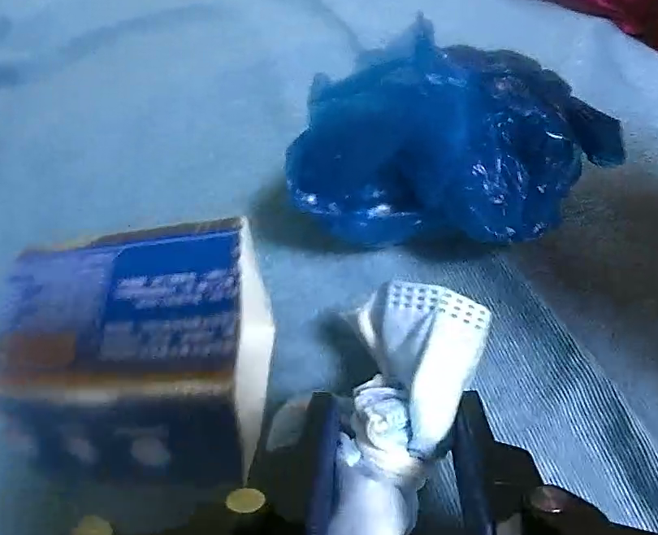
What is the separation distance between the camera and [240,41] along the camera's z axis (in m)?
0.313

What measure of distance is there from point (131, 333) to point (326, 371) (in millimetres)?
62

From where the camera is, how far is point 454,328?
112mm

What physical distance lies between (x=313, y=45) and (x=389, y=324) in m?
0.235

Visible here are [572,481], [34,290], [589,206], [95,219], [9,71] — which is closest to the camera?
[572,481]

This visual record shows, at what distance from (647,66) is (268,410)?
319mm

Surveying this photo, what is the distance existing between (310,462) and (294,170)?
0.092 m

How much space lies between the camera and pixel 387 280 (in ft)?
0.569

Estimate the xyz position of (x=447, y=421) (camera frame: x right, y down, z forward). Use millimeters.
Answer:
(26, 34, 104)

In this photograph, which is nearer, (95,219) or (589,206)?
(589,206)

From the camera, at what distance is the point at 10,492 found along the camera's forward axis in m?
0.138

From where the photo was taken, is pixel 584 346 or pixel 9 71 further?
pixel 9 71

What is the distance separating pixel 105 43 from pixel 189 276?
32.4 centimetres

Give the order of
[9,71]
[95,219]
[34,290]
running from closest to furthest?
[34,290] < [95,219] < [9,71]

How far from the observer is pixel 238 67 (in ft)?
0.940

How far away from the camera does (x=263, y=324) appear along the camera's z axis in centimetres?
14.7

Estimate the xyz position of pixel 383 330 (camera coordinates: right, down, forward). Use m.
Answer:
(0.013, 0.015, 0.120)

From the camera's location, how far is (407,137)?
0.135 meters

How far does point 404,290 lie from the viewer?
12.1 cm

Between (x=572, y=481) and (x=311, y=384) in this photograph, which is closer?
(x=572, y=481)

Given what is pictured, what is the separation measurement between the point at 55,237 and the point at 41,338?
103 millimetres

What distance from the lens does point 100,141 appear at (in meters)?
0.259

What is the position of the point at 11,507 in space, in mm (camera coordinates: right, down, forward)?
(-115, 82, 135)
